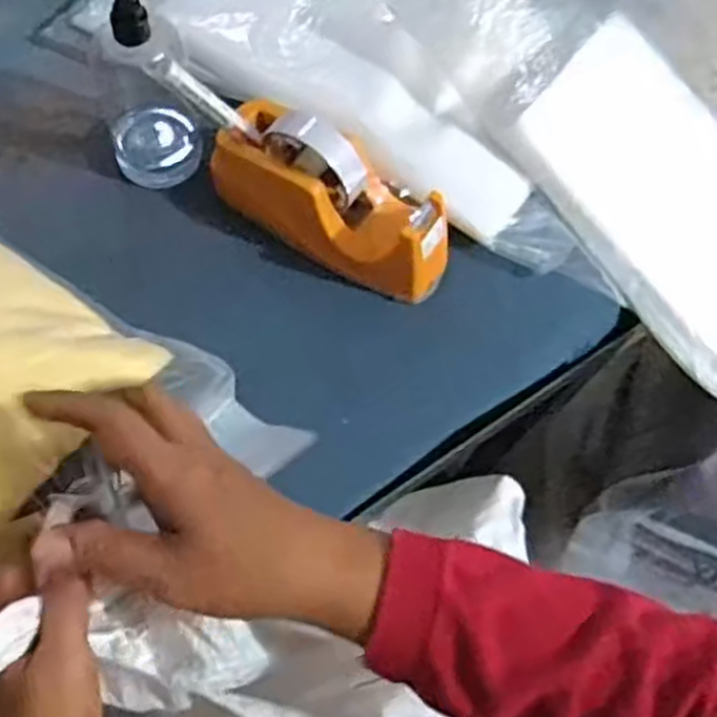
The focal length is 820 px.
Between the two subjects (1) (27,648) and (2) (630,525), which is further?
(2) (630,525)

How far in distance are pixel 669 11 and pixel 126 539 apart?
2.651 ft

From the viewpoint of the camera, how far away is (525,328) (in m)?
0.655

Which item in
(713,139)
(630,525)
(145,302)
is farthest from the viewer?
(630,525)

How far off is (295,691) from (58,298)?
10.20 inches

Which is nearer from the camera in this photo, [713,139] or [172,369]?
[172,369]

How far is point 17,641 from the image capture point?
333 millimetres

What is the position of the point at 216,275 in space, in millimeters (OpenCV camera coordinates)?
(-115, -67, 655)

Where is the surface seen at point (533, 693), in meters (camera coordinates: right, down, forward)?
(0.064, 0.122, 0.322)

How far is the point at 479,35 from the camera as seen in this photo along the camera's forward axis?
2.106 feet

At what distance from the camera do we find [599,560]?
919mm

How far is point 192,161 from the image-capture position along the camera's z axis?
67.0cm

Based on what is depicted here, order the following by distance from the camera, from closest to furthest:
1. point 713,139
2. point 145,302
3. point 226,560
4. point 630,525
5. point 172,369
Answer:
point 226,560, point 172,369, point 145,302, point 713,139, point 630,525

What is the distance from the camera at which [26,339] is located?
436 millimetres

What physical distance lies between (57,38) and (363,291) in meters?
0.370

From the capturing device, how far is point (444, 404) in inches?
25.16

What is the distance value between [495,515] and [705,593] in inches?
14.67

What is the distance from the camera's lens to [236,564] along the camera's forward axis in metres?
0.326

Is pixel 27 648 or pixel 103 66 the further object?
pixel 103 66

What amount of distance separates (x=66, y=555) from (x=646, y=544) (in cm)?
70.6

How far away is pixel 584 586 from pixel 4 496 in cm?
27.0

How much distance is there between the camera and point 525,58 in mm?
654

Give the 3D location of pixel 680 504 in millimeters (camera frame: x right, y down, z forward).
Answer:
(320, 142, 860)
